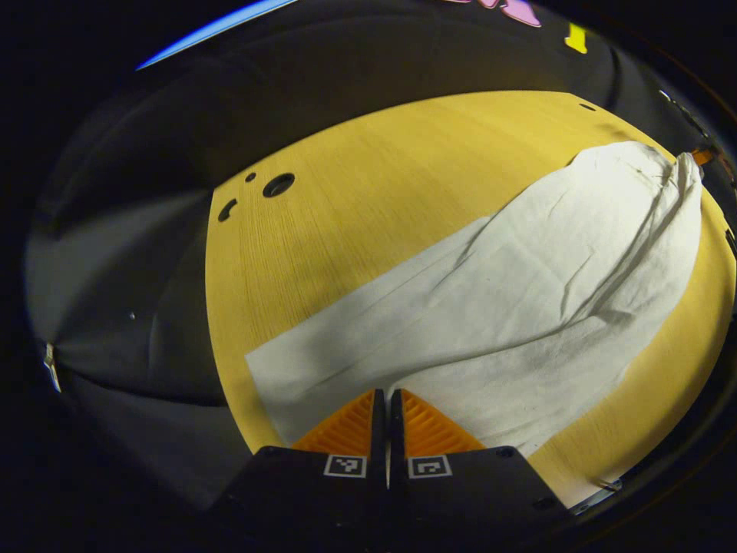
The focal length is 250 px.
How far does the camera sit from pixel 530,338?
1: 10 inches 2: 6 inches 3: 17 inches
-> 2
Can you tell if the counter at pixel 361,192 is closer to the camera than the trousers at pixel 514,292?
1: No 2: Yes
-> 1
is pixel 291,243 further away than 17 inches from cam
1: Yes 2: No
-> 2
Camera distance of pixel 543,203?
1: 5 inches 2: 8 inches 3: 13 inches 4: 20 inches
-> 2
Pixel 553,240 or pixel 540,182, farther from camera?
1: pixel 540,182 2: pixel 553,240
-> 1
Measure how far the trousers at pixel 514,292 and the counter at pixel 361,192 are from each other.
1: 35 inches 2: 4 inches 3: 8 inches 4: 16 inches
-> 3
